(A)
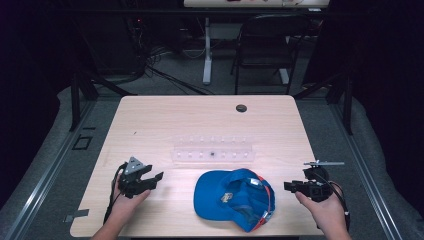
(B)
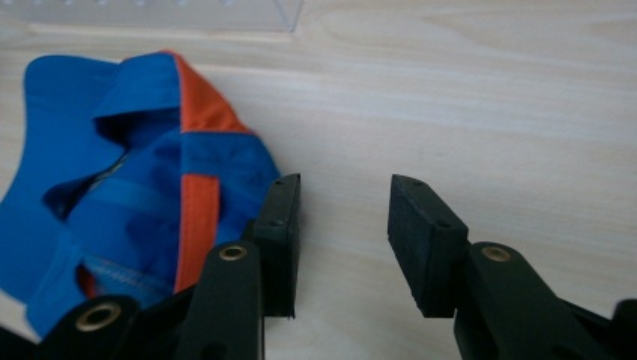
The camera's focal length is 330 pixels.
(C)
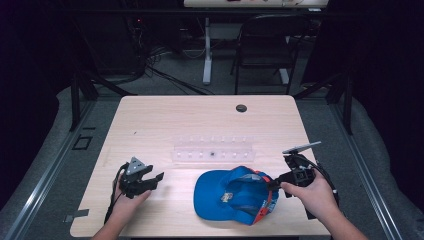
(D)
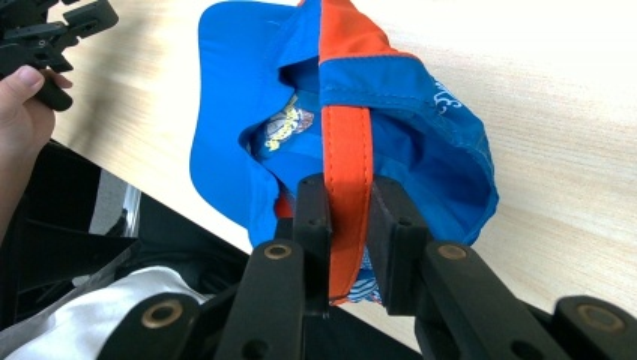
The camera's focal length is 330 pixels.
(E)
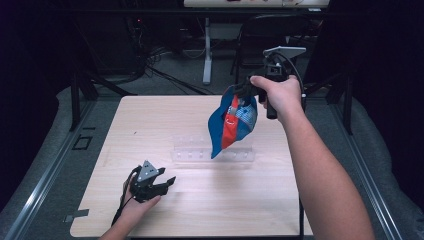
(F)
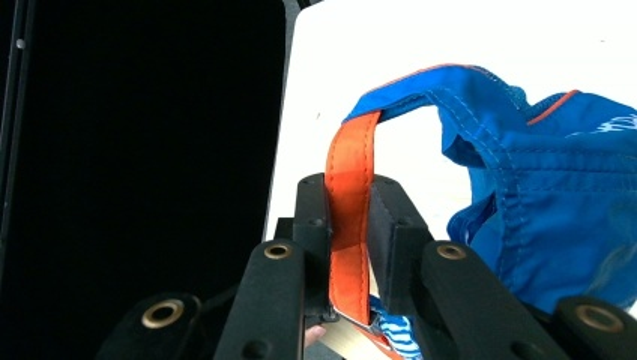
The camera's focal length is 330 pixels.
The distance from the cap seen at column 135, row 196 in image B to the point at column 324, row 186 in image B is 10.2 centimetres.
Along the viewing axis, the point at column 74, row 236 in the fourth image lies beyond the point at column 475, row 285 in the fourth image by 44.4 centimetres.
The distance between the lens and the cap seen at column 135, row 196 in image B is 17.4 centimetres.
